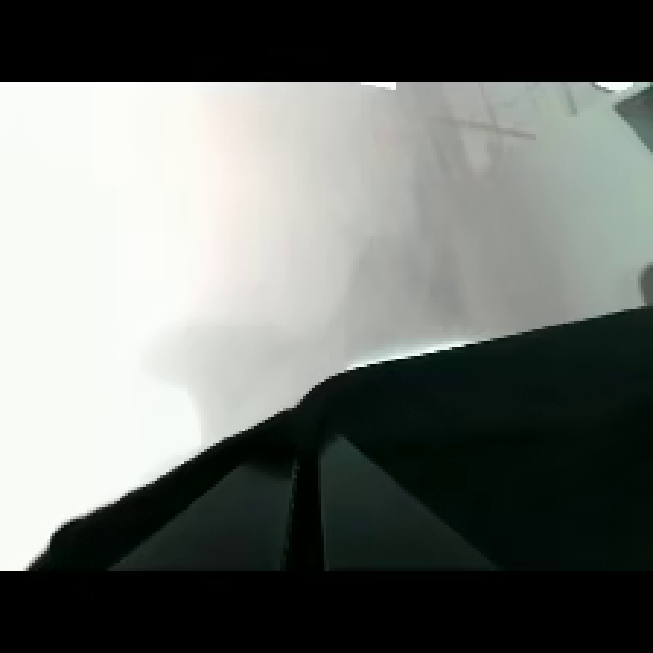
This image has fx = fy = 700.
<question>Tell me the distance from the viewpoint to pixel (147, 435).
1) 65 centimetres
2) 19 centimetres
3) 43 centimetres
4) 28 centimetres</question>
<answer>4) 28 centimetres</answer>
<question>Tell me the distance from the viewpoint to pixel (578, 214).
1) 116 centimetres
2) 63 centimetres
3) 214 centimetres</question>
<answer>2) 63 centimetres</answer>
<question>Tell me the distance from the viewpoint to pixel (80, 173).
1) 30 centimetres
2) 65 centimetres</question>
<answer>1) 30 centimetres</answer>
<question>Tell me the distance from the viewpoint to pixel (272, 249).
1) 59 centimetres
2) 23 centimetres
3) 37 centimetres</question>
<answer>3) 37 centimetres</answer>
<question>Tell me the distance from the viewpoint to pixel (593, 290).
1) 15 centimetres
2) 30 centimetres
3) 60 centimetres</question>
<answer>3) 60 centimetres</answer>
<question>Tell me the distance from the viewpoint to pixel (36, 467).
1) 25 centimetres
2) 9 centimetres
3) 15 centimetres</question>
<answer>1) 25 centimetres</answer>
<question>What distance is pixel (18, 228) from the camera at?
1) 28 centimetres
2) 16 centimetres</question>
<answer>1) 28 centimetres</answer>
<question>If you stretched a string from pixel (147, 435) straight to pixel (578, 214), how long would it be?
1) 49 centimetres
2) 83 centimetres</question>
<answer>1) 49 centimetres</answer>
